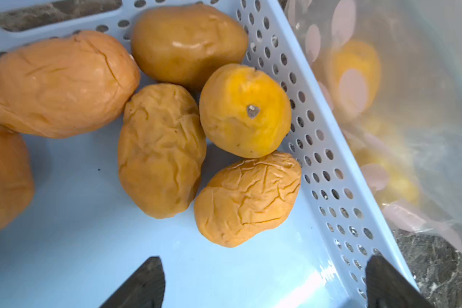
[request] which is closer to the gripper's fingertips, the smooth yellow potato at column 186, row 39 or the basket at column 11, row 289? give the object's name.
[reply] the smooth yellow potato
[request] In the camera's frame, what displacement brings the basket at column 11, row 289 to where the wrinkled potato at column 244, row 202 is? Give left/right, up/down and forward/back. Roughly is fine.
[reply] right 15 cm, then up 5 cm, then forward 1 cm
